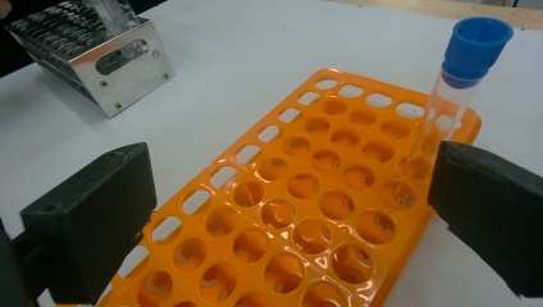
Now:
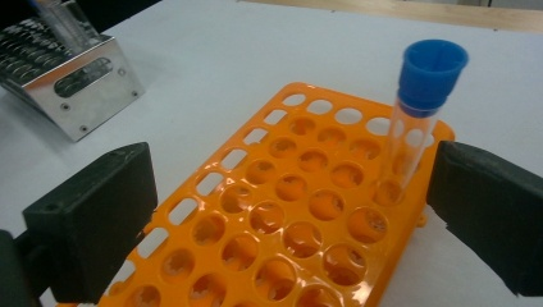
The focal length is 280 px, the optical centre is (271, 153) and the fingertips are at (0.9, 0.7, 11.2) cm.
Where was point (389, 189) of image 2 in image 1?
[417, 167]
